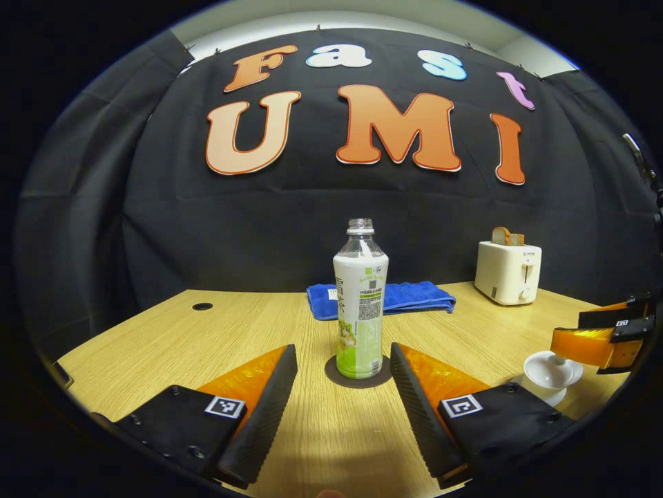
From the viewpoint of this photo, point (491, 151) is 48 centimeters away.
Looking at point (416, 172) and the table located at (176, 339), what sits nearer the lens is the table located at (176, 339).
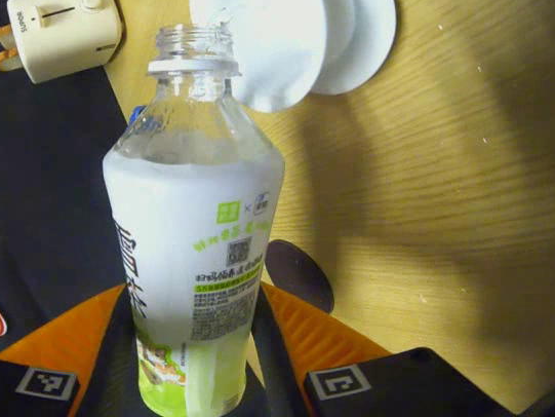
From the viewpoint of this photo, point (177, 241) is 8 centimeters away.
Looking at point (380, 351) and point (185, 9), what sits nearer the lens is point (380, 351).
